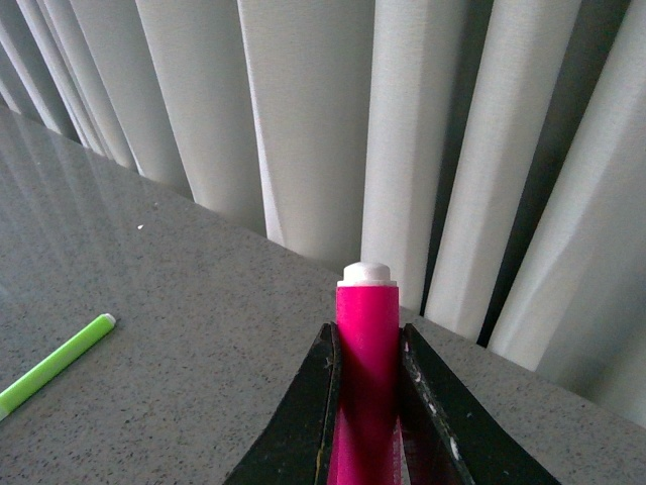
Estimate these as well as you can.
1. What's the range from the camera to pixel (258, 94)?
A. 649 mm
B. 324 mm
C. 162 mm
B
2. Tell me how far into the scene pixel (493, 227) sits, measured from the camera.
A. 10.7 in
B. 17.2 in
A
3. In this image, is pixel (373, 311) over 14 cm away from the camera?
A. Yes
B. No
B
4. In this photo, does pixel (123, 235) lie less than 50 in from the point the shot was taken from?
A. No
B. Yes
B
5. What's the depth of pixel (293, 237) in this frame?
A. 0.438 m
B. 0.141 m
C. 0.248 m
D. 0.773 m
A
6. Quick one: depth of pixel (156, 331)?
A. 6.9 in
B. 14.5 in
B
